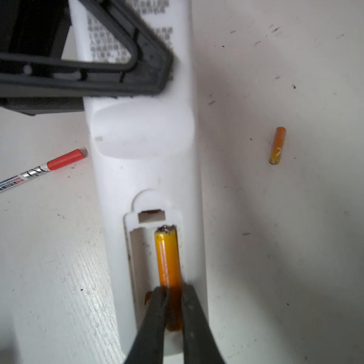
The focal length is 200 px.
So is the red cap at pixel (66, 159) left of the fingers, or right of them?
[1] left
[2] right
1
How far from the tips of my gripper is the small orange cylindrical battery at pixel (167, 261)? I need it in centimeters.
1.7 cm
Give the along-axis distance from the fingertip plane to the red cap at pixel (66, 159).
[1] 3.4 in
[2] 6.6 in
2
